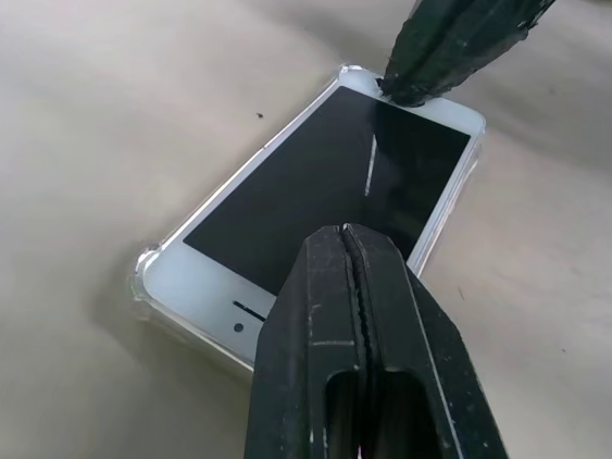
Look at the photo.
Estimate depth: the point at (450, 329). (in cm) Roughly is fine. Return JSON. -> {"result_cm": 6}
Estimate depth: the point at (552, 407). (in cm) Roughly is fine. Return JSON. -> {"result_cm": 10}
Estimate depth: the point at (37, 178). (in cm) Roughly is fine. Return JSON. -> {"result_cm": 12}
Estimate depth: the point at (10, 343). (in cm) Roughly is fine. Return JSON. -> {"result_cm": 9}
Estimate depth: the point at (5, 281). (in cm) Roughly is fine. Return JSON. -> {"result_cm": 10}
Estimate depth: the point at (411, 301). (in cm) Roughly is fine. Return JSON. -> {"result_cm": 7}
